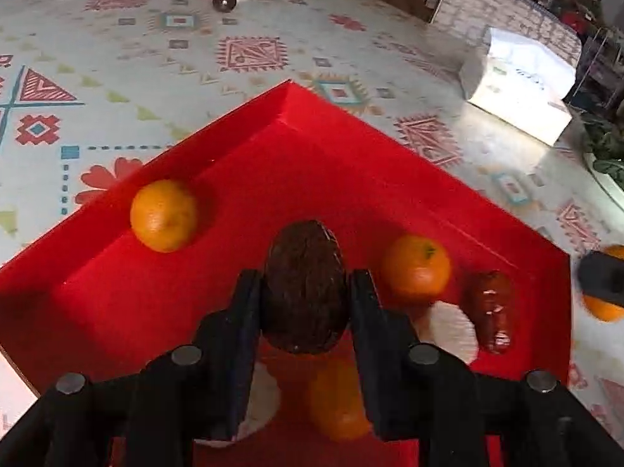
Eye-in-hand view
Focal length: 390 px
Pulling the red tray seen at [206, 188] toward the side edge of the photo it's farthest from: right or left?
Answer: right
To blur out the part of the red tray seen at [206, 188] for privacy, which half of the image should I blur, right or left?
Answer: left
